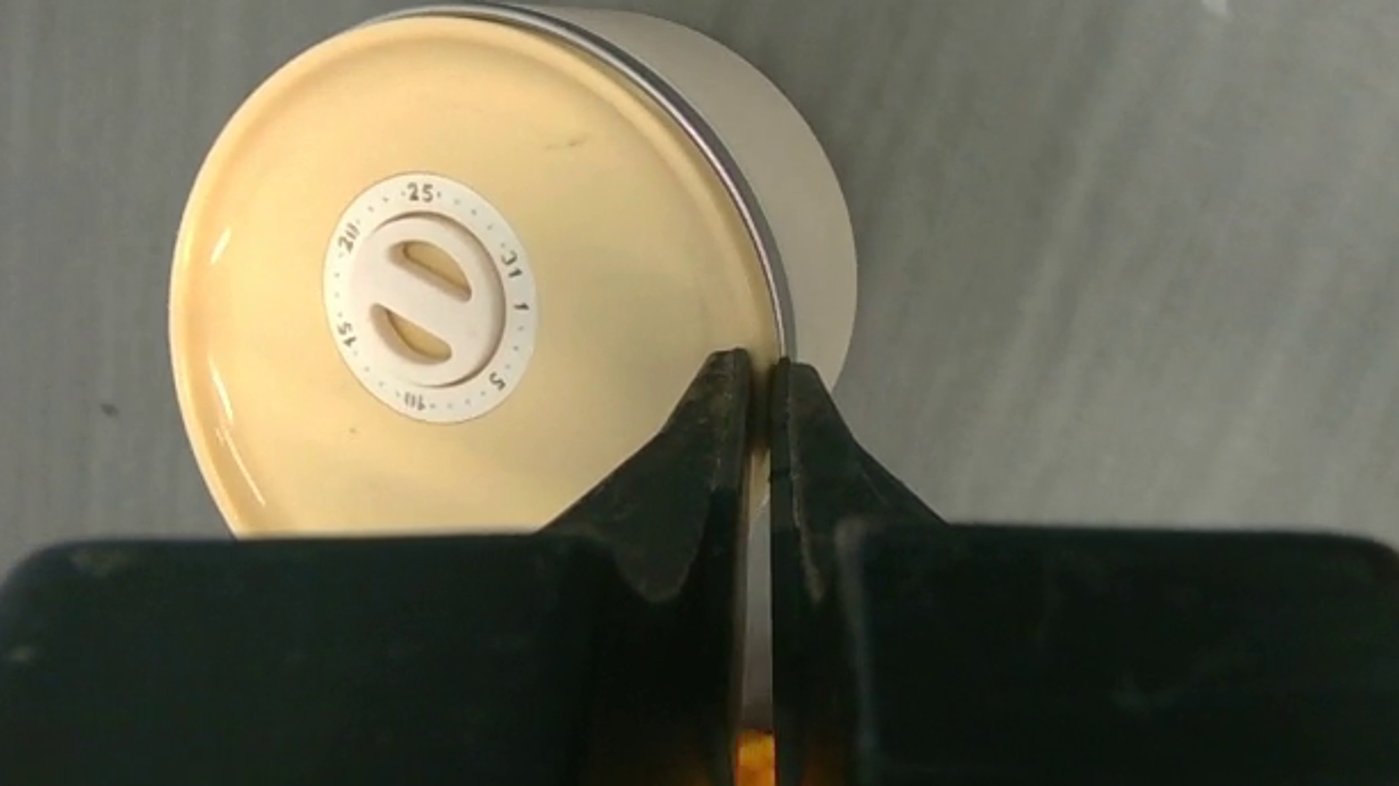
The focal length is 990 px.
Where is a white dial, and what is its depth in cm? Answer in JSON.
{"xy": [427, 301], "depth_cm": 16.2}
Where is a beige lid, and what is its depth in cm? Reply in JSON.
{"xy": [263, 279], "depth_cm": 17.0}
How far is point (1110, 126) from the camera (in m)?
0.196
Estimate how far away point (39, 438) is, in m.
0.313
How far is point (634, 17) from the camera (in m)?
0.214
